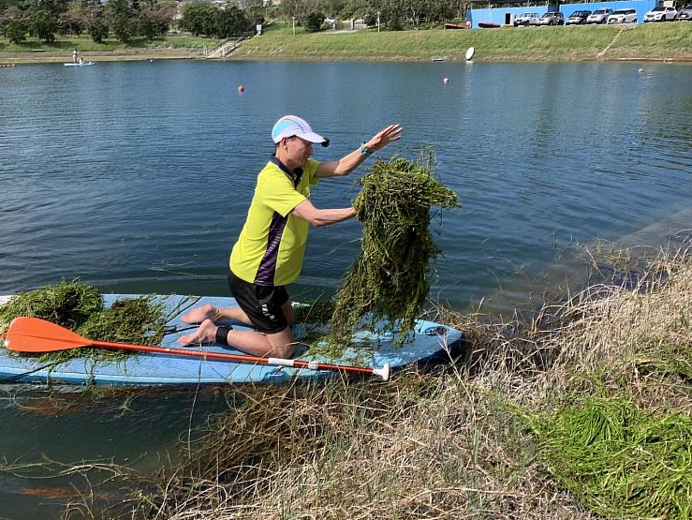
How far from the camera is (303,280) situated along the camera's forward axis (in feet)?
30.1

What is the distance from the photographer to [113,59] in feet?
238

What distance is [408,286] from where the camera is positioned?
217 inches

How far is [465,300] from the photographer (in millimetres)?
8508

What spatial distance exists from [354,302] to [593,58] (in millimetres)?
53286

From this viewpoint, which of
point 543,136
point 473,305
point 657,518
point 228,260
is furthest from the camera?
point 543,136

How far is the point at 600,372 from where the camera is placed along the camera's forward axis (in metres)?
5.22

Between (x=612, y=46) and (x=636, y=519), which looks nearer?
(x=636, y=519)

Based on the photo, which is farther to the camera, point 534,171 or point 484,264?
point 534,171

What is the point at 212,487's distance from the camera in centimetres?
433

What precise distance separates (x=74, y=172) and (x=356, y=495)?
14.4m

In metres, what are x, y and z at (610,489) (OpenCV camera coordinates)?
(1.78, 1.55, 3.78)

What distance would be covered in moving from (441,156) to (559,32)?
4723 centimetres

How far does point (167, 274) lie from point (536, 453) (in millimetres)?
6814

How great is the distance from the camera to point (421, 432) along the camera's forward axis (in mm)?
4428

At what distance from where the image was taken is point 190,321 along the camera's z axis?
21.6 ft

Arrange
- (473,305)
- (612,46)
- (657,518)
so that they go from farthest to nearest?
(612,46) > (473,305) > (657,518)

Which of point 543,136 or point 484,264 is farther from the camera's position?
point 543,136

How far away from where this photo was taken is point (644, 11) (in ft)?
218

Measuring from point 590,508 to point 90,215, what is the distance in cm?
1136

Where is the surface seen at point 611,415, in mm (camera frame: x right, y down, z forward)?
(2071, 1210, 4364)

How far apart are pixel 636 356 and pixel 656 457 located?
1.56m

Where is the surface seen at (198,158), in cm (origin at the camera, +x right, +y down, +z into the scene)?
(-448, -307, 1703)
